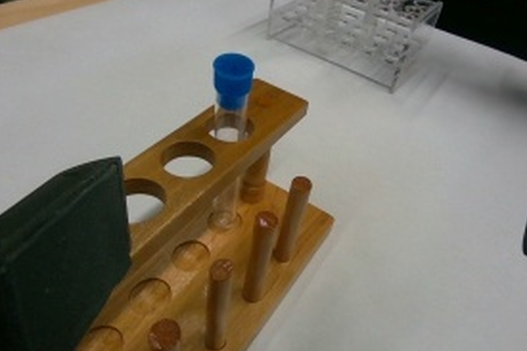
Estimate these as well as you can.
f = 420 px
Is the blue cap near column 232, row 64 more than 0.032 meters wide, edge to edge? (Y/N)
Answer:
N
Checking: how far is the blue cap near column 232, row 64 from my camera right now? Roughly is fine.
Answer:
Approx. 0.17 meters
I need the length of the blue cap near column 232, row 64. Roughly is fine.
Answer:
Approx. 0.02 meters
